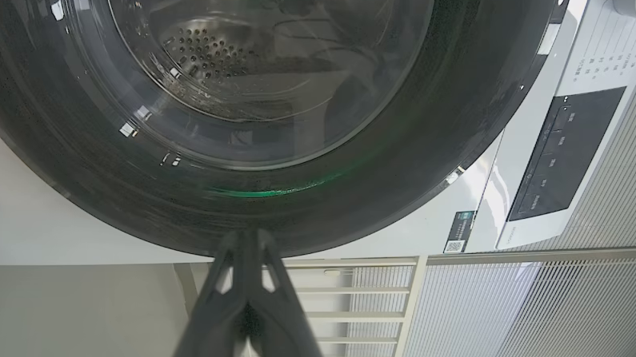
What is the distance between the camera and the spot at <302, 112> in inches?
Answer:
Approximately 14.9 in.
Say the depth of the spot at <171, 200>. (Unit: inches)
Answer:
Looks like 14.2 in.
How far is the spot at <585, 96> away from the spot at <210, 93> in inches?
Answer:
Around 13.9 in, point to point.
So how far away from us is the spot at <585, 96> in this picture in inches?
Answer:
Maybe 15.9 in.
